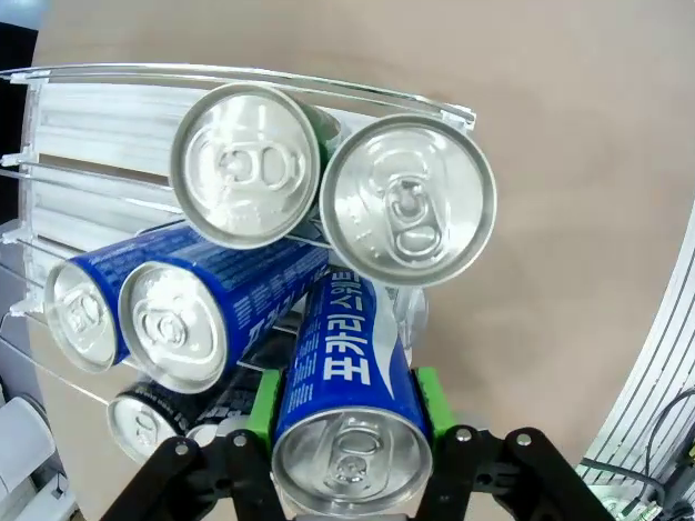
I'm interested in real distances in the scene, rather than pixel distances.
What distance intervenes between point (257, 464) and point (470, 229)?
3.52 inches

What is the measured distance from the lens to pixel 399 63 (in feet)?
0.76

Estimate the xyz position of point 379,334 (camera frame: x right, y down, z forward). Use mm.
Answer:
(12, 27, 145)

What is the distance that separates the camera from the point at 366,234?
120 mm

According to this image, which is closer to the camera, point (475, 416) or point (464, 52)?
point (464, 52)

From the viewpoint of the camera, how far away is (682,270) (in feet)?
1.18

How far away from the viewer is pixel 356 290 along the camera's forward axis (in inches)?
7.19

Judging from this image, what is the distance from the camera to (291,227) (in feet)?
0.40

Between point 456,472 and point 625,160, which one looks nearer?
point 456,472

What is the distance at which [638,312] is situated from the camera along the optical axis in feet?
0.82

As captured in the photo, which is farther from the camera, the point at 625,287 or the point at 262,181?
the point at 625,287

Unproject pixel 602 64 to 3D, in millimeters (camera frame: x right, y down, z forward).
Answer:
(173, -134, 209)

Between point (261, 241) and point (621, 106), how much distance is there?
0.835 feet

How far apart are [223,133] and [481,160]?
80 millimetres

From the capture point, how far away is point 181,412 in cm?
18.4

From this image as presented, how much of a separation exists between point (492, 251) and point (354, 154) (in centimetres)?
17.2

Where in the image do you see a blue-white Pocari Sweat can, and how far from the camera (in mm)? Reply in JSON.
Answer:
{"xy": [348, 361], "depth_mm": 124}

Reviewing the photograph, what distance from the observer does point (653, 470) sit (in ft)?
1.43
